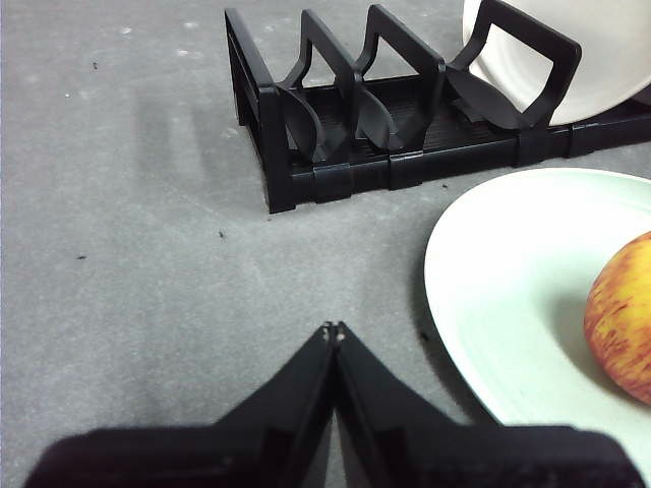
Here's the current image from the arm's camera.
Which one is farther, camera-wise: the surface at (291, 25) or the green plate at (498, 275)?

The surface at (291, 25), I'd say.

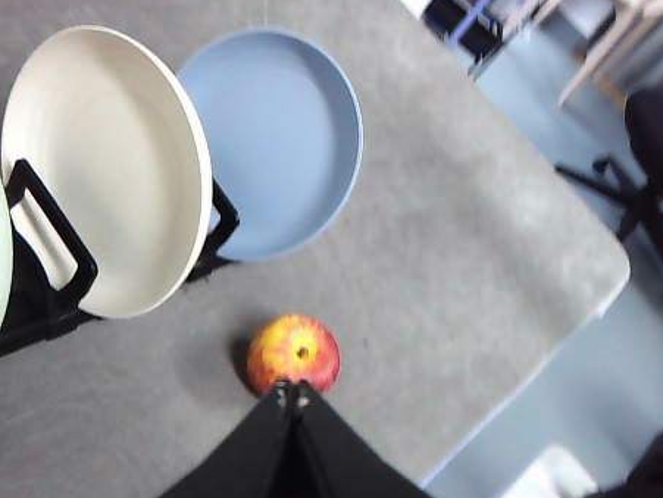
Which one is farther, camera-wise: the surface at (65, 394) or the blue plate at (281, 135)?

The blue plate at (281, 135), I'd say.

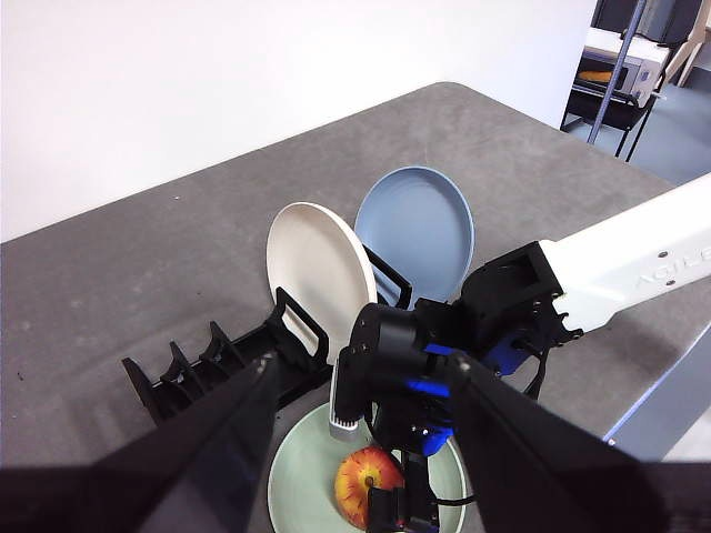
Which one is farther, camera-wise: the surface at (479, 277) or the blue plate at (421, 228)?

The blue plate at (421, 228), I'd say.

